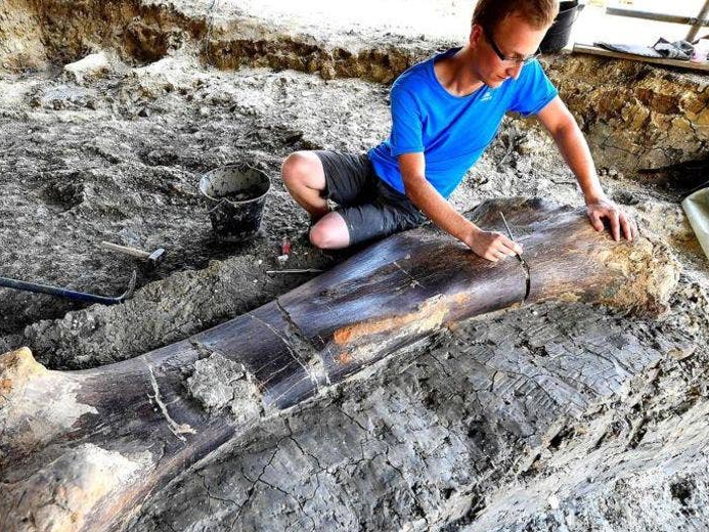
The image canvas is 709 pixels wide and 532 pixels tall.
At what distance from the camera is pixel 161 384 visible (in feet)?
4.53

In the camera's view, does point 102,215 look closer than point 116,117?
Yes

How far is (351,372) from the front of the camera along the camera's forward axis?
1591 mm

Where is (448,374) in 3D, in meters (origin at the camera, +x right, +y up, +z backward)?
(0.30, -0.36, -1.63)

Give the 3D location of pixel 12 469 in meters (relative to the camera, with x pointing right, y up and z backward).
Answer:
(-0.84, -0.50, -1.17)

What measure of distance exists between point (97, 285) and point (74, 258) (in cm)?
26

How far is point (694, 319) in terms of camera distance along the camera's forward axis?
194 centimetres

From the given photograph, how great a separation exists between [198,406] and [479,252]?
3.40ft

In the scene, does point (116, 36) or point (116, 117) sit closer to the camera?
point (116, 117)

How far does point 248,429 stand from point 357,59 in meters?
3.96

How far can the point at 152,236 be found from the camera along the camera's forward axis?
8.56ft

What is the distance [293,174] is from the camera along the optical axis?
2286mm

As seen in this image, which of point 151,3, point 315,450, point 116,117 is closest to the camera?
point 315,450

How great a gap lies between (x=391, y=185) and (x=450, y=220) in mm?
575

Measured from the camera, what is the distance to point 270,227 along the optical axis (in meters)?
2.75

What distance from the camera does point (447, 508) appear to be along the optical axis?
4.54 feet

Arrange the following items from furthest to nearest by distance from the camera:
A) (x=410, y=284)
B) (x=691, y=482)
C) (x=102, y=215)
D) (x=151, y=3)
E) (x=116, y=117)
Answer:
(x=151, y=3) → (x=116, y=117) → (x=102, y=215) → (x=691, y=482) → (x=410, y=284)

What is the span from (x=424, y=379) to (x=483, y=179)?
2.25m

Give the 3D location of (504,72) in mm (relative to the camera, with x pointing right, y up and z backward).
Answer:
(502, 651, -1683)

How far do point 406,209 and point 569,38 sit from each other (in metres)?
3.00

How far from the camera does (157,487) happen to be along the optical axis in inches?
49.3

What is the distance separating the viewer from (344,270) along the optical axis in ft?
6.07

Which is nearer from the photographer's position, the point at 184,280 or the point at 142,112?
the point at 184,280
